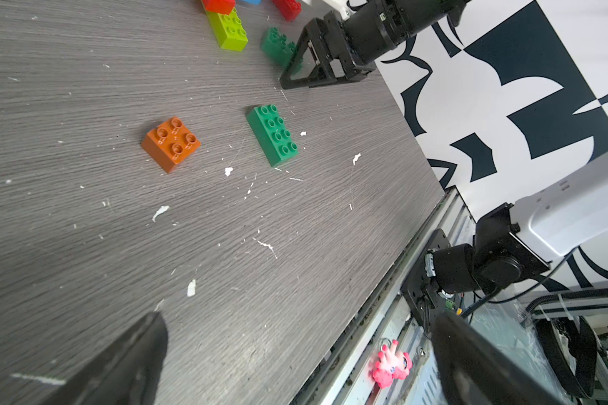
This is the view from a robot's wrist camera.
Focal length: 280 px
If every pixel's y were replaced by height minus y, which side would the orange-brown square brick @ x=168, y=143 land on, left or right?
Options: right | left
left

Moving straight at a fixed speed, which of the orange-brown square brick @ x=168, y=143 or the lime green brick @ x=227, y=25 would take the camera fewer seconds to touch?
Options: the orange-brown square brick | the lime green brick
the orange-brown square brick

